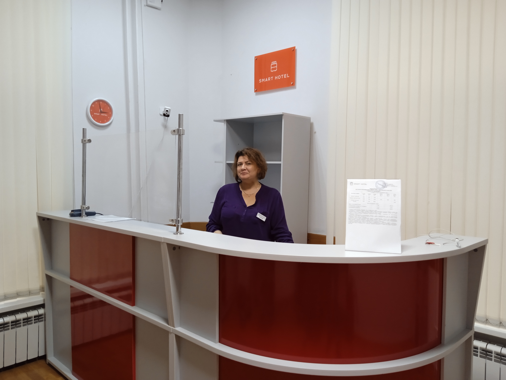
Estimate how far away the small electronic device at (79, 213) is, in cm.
278.1
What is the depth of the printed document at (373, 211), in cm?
165.9
